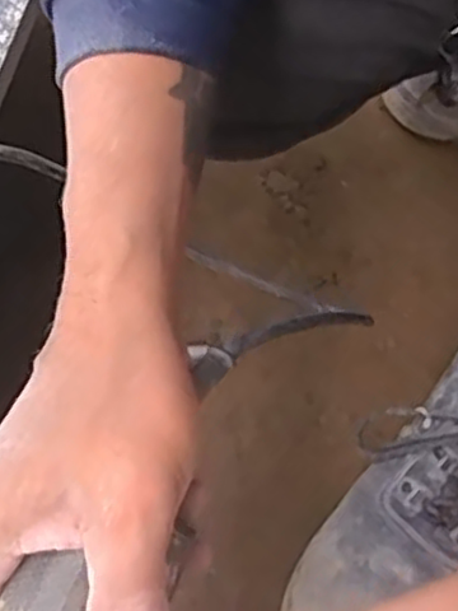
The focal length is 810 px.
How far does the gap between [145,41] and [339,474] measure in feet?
1.157

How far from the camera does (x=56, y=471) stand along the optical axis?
257mm

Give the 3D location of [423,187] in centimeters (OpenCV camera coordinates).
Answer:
(16.2, -9.9, 66.6)

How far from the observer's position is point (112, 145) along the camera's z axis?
0.283 m

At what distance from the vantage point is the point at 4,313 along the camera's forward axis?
59.7cm

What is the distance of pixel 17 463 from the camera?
261 mm

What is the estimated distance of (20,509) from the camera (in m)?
0.260

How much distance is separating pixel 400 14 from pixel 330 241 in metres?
0.261

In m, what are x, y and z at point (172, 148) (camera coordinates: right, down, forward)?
(-0.021, -0.058, 0.296)

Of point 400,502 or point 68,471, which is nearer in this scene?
point 68,471

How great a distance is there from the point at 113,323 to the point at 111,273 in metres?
0.017

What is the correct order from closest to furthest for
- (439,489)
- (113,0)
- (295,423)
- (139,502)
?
(139,502)
(113,0)
(439,489)
(295,423)

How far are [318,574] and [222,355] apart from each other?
211 millimetres

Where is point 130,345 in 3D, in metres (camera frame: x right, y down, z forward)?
(-0.032, 0.013, 0.266)

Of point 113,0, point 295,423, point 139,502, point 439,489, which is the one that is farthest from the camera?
point 295,423

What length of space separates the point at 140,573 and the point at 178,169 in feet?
0.453

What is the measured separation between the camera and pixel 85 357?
26.7cm

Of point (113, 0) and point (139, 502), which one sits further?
point (113, 0)

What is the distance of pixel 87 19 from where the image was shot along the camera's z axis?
0.965 ft

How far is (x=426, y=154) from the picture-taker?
680 millimetres

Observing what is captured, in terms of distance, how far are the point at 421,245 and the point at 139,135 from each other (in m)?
0.396

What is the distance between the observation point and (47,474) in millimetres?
258

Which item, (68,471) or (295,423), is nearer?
(68,471)
